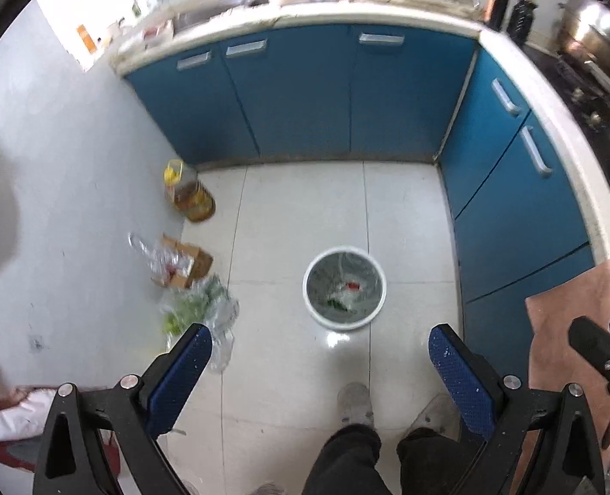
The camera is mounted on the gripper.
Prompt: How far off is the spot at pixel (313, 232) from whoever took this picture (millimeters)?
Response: 1098

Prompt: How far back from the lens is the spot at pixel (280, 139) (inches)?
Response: 41.2

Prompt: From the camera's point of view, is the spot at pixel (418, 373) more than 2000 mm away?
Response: no

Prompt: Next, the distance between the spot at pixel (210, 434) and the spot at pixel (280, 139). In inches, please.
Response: 50.8

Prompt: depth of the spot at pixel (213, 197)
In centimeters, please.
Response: 123.8

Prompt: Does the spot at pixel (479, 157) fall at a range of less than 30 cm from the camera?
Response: no

